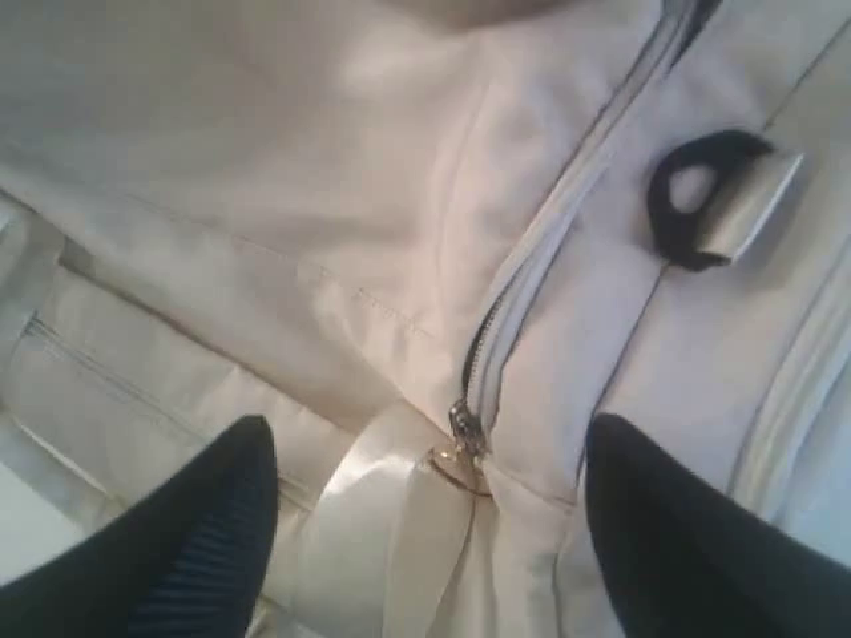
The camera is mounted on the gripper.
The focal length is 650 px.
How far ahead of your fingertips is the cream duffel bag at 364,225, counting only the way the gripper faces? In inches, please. 7.5
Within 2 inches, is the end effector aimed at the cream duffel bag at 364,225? yep
